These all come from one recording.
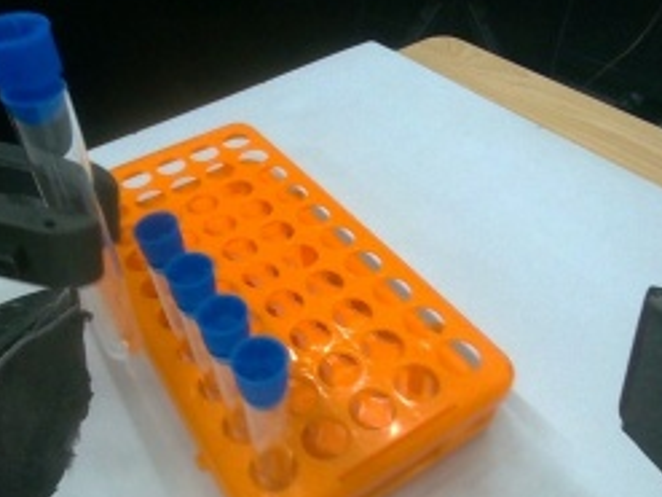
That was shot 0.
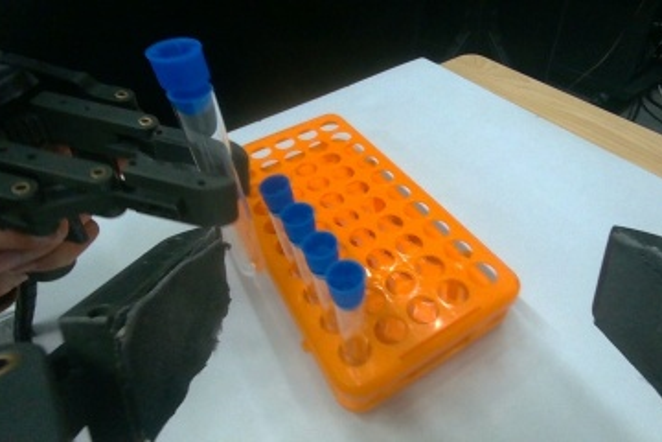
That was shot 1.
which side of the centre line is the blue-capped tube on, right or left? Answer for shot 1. Left
